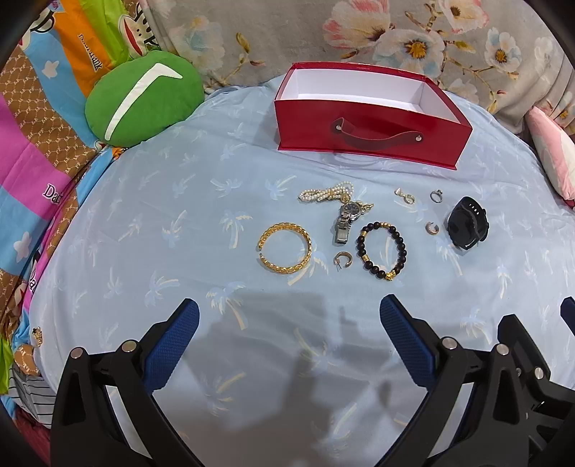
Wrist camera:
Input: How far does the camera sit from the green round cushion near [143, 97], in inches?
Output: About 16.3 in
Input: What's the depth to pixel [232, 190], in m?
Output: About 0.303 m
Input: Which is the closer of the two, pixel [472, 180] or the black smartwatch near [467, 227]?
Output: The black smartwatch near [467, 227]
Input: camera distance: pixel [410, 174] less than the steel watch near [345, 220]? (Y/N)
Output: N
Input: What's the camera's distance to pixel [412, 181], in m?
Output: About 0.290 m
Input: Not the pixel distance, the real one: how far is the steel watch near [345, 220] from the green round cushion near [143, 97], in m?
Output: About 0.591 m
